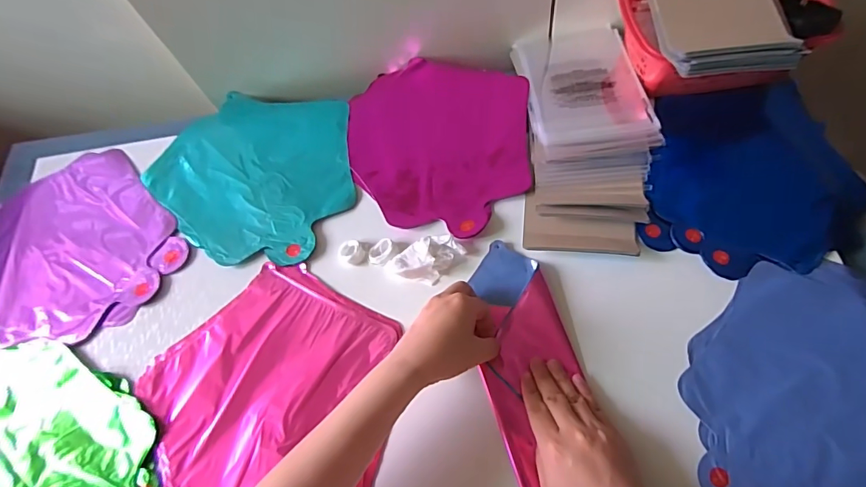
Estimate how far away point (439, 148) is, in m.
0.521
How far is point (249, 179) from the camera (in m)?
0.525
